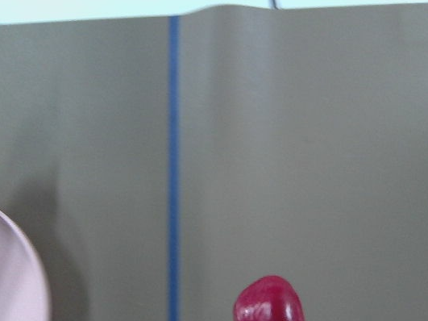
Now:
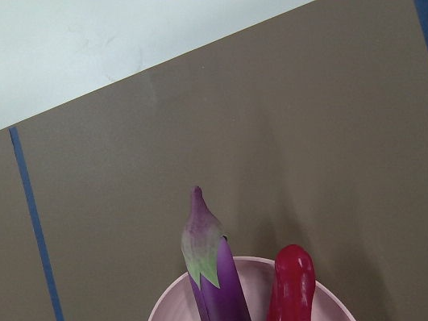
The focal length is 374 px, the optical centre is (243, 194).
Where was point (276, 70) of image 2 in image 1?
[66, 67]
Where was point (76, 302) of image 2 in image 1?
out of view
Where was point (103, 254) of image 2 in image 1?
out of view
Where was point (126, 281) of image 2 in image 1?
out of view
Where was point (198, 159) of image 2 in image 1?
out of view
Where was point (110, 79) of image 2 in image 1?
out of view
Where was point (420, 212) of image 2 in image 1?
[133, 215]
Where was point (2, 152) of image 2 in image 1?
out of view
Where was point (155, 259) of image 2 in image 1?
out of view
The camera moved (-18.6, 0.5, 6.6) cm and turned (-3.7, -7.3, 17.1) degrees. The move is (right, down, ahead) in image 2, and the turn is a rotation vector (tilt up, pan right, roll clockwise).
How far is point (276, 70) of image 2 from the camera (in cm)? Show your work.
In image 1: (66, 67)
Lens distortion: small
With the camera's turn undone = (66, 67) rotated by (3.7, 7.3, -17.1) degrees = (87, 97)
Disparity in x = 87 - 276 = -189 px
Pixels from centre = 87 - 243 = -156 px
Depth = (focal length · move right - pixels from centre · move ahead) / disparity = (374 · (-18.6) - (-156) · 6.6) / (-189) = (-6956.4 - (-1029.6)) / (-189) = -5926.8 / (-189) = 31.4 cm
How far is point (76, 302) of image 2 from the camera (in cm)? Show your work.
In image 1: out of view, so can't triangulate
Depth ≈ 39.0 cm
